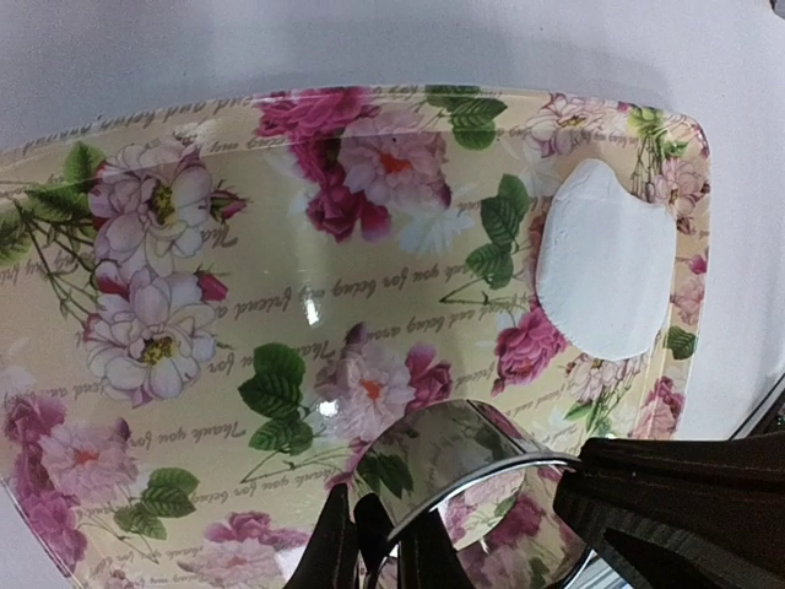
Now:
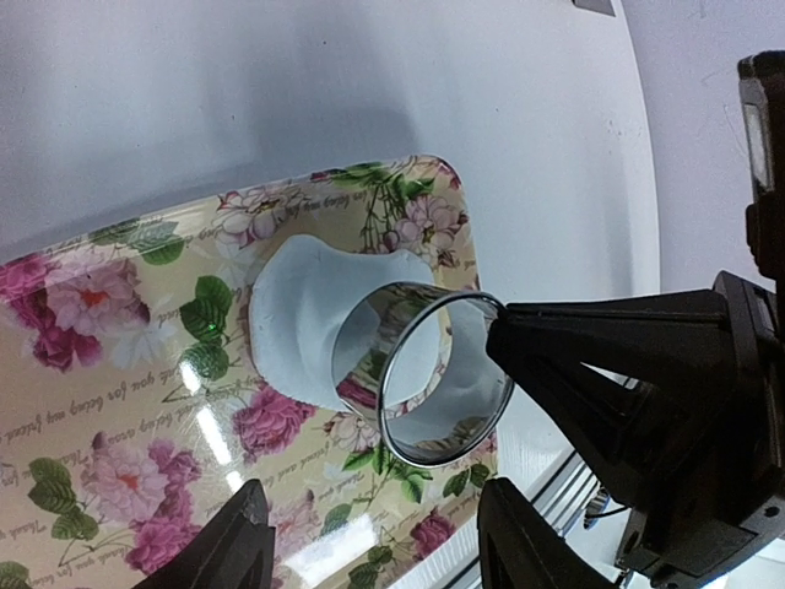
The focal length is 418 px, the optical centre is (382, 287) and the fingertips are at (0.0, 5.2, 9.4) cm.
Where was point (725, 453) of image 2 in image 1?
out of view
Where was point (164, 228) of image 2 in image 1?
[491, 110]
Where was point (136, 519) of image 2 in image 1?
[361, 437]
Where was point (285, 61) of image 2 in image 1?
out of view
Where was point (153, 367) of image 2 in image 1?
[441, 259]
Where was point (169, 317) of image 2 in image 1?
[470, 207]
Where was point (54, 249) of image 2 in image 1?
[384, 91]
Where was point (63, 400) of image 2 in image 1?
[327, 276]
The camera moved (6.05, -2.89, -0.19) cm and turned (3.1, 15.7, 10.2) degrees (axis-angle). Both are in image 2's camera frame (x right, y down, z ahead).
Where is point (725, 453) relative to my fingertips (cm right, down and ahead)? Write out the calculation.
In image 1: out of view, so can't triangulate
Depth ~ 8.0 cm
Right of the camera ~ 9.2 cm
Down from the camera ~ 4.5 cm
From the fingertips = (right, down, depth) - fingertips = (9.2, 4.5, 8.0) - (0.0, 5.2, 9.4) = (9.2, -0.7, -1.4) cm
If I closed now, would that point be between the fingertips? no
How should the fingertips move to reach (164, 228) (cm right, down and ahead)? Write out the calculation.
In image 1: (491, 110)
Lens distortion: too large to triangulate
Depth ~ 11.9 cm
Right of the camera ~ -6.9 cm
Down from the camera ~ -1.9 cm
From the fingertips = (right, down, depth) - fingertips = (-6.9, -1.9, 11.9) - (0.0, 5.2, 9.4) = (-6.9, -7.1, 2.5) cm
If I closed now, would that point be between the fingertips? no
